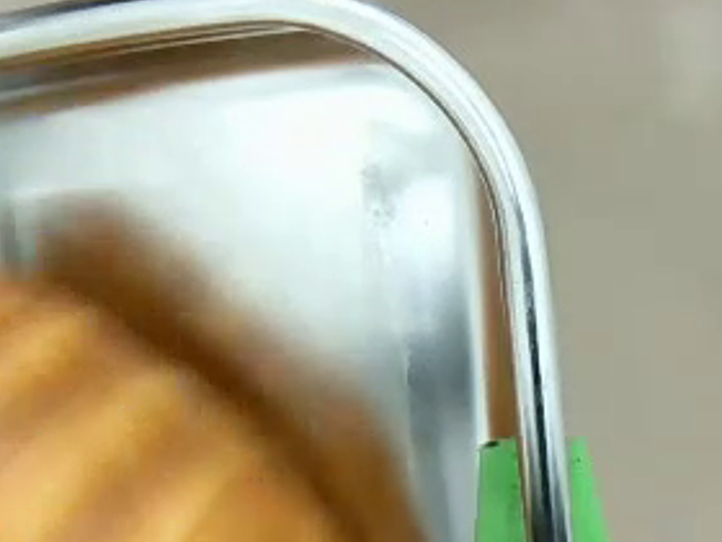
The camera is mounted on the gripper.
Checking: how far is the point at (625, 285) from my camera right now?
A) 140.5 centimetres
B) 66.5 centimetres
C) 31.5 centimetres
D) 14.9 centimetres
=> C)
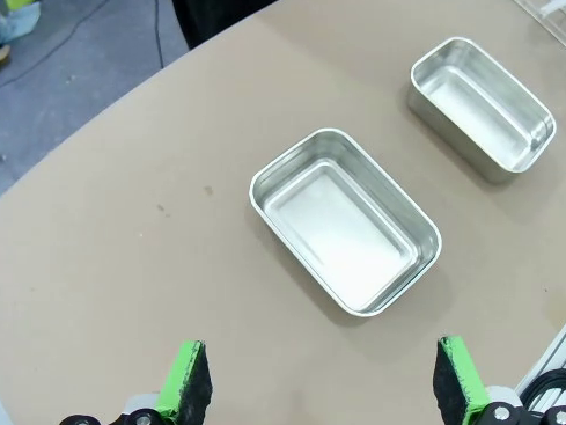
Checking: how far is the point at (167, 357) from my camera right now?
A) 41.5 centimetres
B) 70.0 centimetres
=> A)
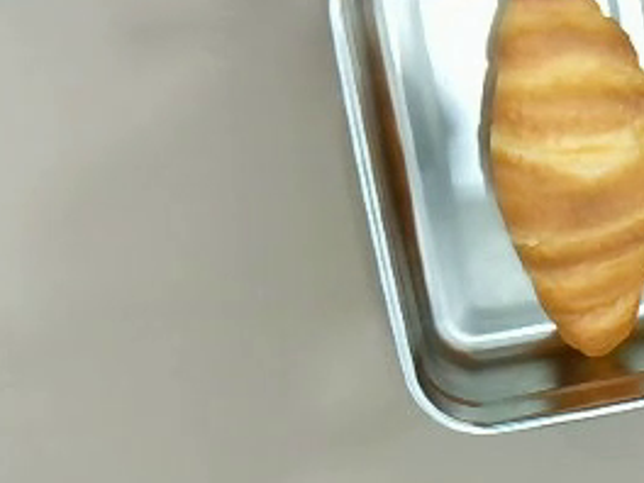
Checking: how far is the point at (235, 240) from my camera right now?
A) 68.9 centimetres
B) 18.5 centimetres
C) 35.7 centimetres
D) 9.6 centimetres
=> C)
